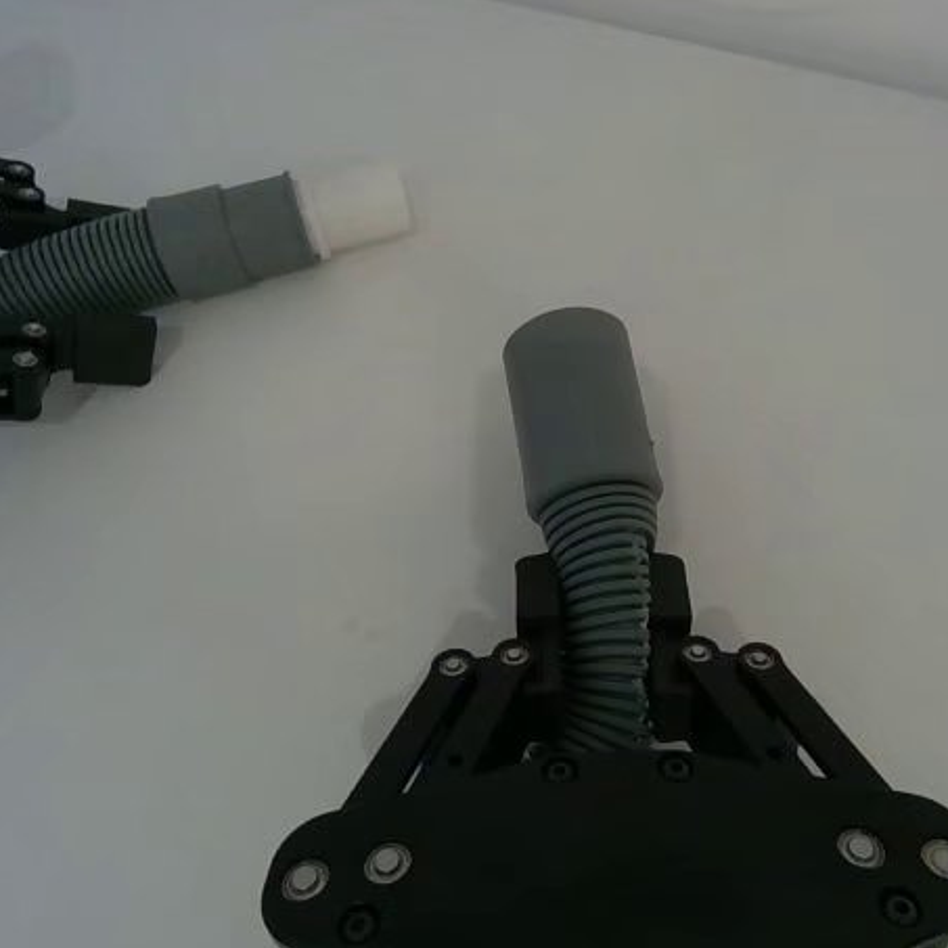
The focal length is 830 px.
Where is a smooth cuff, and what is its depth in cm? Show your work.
Position in the image: (576, 398)
Edge pixels: (514, 419), (642, 397)
Span in pixels = sqrt((642 - 514)^2 + (419 - 397)^2) = 130 px
Real span: about 2.7 cm
Distance from the camera = focal length * real span / span in pixels = 830 * 2.7 / 130 = 17.2 cm
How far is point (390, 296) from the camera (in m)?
0.20
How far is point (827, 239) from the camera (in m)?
0.20
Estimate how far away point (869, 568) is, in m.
0.16
